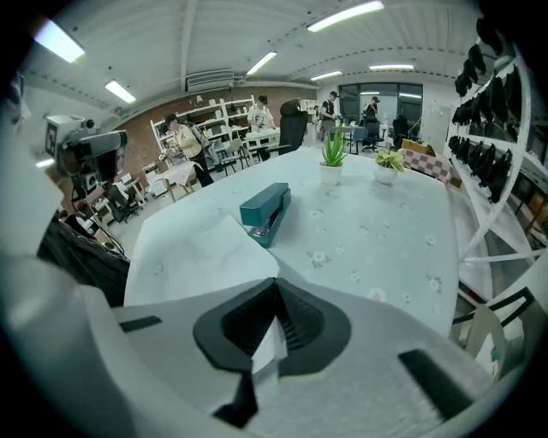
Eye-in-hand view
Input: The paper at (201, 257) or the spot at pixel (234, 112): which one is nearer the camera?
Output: The paper at (201, 257) is closer.
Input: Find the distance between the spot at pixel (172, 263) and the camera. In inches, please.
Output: About 6.9 inches.
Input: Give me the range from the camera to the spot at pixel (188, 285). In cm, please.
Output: 14.3 centimeters, roughly.
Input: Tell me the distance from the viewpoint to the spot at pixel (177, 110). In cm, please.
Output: It's roughly 256.3 centimeters from the lens.
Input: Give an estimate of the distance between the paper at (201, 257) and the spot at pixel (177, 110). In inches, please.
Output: About 185.6 inches apart.
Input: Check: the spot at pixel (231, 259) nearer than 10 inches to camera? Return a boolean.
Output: True
